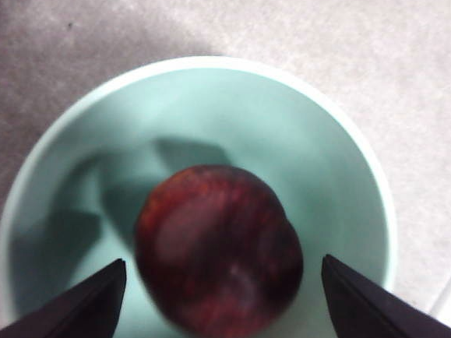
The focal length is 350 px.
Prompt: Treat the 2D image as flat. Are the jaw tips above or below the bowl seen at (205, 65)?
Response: The jaw tips appear below the bowl seen at (205, 65) in the 2D image.

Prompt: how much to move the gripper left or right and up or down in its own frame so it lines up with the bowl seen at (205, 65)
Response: Go 7 millimeters to the left and 67 millimeters up.

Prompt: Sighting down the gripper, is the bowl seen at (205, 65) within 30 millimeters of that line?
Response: no

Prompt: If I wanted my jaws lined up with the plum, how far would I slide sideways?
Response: 3 millimeters to the left.

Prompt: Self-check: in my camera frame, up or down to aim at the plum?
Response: In the picture, up.

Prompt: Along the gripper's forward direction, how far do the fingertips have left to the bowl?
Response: Approx. 6 millimeters.

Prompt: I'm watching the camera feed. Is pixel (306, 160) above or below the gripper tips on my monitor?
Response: In the photo, pixel (306, 160) is above the gripper tips.

